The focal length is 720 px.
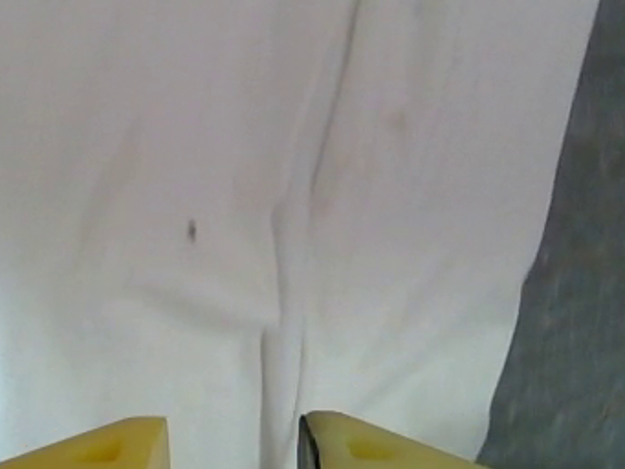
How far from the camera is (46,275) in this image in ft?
0.667

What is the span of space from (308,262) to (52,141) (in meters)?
0.100

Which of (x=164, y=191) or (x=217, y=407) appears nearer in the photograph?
(x=164, y=191)

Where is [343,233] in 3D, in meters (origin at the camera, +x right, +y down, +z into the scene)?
(0.010, -0.001, 0.258)

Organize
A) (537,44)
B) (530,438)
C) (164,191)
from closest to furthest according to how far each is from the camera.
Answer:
(164,191) < (537,44) < (530,438)

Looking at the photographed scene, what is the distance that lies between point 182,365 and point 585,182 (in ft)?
0.622

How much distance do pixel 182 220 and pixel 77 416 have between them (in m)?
0.070

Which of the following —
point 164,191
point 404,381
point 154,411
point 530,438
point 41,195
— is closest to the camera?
point 41,195

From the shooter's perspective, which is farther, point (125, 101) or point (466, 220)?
point (466, 220)

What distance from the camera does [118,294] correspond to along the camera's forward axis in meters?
0.218

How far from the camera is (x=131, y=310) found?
222 millimetres

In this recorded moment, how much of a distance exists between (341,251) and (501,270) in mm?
83

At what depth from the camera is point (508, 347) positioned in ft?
1.076

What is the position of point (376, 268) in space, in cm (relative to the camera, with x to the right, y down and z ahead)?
(2.3, 1.2, 27.2)

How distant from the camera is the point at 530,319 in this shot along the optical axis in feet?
1.084

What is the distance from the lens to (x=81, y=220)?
204 mm

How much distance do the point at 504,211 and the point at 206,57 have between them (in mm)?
147

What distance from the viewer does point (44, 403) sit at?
21.6 centimetres

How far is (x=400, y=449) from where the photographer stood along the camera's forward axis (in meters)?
0.083

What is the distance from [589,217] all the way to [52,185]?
0.235m

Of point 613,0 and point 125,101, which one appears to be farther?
point 613,0

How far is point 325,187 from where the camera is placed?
247mm

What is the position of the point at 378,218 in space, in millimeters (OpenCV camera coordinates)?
(23, -6, 265)
